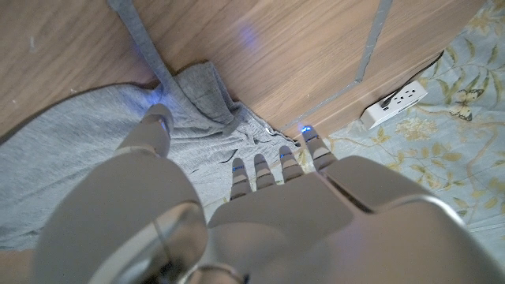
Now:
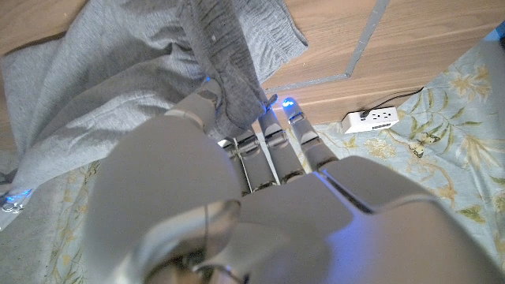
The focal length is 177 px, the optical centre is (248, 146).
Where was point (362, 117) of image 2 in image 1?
[384, 107]
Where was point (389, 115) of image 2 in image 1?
[413, 92]
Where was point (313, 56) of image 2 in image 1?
[316, 84]
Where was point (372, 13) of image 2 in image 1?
[376, 14]
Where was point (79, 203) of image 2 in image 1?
out of view
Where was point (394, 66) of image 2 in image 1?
[410, 47]
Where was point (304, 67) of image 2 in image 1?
[309, 97]
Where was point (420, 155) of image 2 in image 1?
[468, 117]
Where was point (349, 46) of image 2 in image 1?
[355, 56]
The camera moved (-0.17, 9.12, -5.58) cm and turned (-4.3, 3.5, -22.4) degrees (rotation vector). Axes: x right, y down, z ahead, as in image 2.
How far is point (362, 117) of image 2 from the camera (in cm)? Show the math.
Match in image 1: (384, 107)
Lens distortion: small
Without the rotation = (384, 107) rotated by (4.3, -3.5, 22.4) degrees = (376, 146)
Shift in y = 146 - 117 = 29 px
Pixels from centre = 146 - 146 = 0 px
Depth = (focal length * move down - pixels from centre * move ahead) / shift = (177 * 9.12 - 0 * (-5.58)) / 29 = (1614.24 - 0) / 29 = 1614.24 / 29 = 55.7 cm
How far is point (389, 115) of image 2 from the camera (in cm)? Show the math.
Match in image 1: (413, 92)
Lens distortion: small
Without the rotation = (413, 92) rotated by (4.3, -3.5, 22.4) degrees = (406, 144)
Shift in y = 144 - 115 = 29 px
Pixels from centre = 144 - 146 = -2 px
Depth = (focal length * move down - pixels from centre * move ahead) / shift = (177 * 9.12 - (-2) * (-5.58)) / 29 = (1614.24 - 11.16) / 29 = 1603.08 / 29 = 55.3 cm
